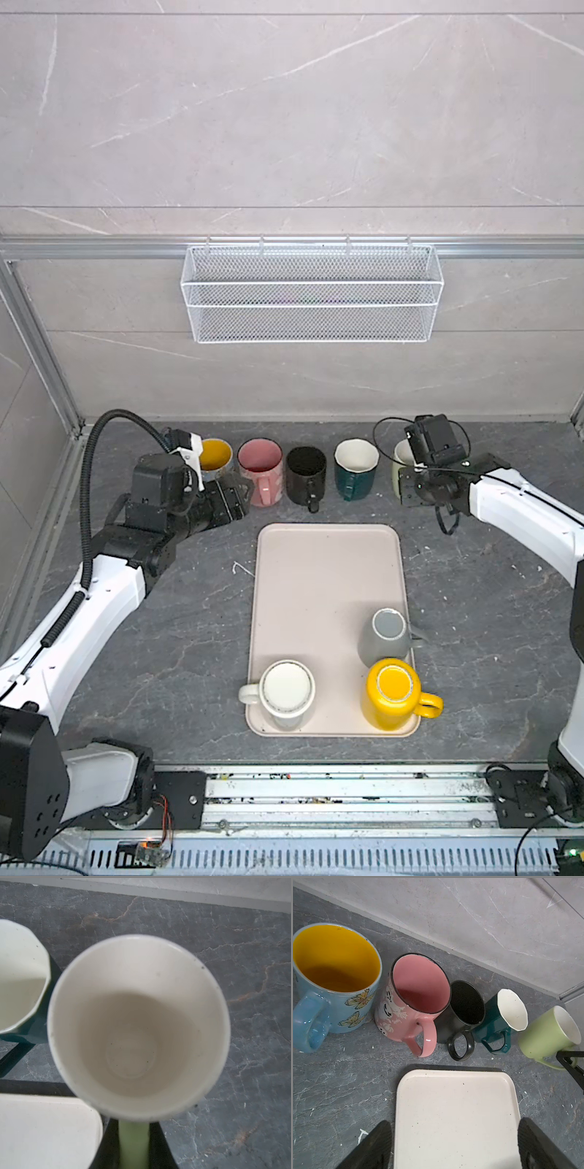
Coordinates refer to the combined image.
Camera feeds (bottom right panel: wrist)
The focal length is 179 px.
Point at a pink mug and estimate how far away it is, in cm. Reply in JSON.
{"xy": [387, 1010], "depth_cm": 24.6}
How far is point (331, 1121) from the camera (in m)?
0.23
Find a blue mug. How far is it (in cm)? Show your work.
Pixel: (351, 1012)
Edges: (333, 1033), (336, 924)
Apparent size = √((336 - 333)² + (1033 - 924)²) = 109 px
True size ≈ 13.0 cm
Depth = focal length × true size / apparent size = 179 × 13.0 / 109 = 21.3 cm
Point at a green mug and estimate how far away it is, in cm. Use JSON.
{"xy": [540, 1035], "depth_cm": 37.3}
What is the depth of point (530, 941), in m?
0.52
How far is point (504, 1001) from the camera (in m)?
0.37
